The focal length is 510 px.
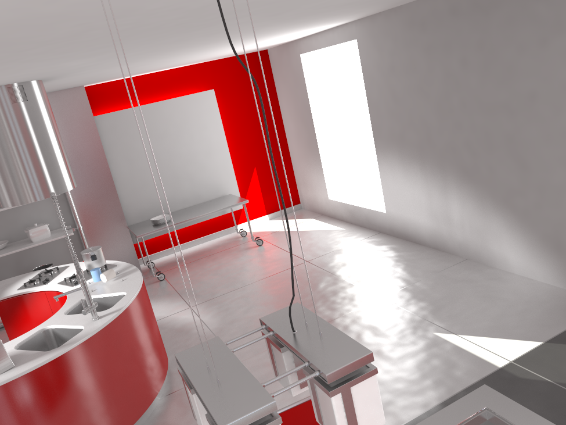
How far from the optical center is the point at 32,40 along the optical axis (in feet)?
7.43

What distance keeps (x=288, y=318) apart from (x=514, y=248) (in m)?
4.16

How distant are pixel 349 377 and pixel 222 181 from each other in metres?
6.82

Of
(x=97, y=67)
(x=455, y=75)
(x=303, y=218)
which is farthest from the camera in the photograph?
(x=303, y=218)

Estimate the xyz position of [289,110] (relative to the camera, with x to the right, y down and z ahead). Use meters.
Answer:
(0.11, -1.56, 7.91)

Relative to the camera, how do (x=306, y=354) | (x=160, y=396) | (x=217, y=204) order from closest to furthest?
1. (x=306, y=354)
2. (x=160, y=396)
3. (x=217, y=204)

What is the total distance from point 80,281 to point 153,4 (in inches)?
84.1

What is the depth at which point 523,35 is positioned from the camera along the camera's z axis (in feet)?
13.0

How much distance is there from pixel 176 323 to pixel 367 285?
6.64ft

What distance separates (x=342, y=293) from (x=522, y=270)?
1.69m

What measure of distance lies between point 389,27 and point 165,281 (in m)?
4.06

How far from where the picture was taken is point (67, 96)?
21.4 feet

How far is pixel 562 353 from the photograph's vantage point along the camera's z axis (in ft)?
11.6

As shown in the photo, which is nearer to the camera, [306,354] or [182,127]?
[306,354]

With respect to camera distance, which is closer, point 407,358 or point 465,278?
point 407,358

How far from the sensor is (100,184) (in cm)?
683

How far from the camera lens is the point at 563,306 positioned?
409 centimetres

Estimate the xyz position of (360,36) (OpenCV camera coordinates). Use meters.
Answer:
(0.87, -1.97, 5.78)

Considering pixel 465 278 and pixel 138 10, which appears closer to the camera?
pixel 138 10

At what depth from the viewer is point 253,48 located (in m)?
6.85

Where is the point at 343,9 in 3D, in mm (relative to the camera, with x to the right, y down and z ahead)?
(485, -1615, 4092)

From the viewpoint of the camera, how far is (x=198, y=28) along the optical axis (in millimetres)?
3227

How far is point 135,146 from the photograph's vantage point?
7.02 metres
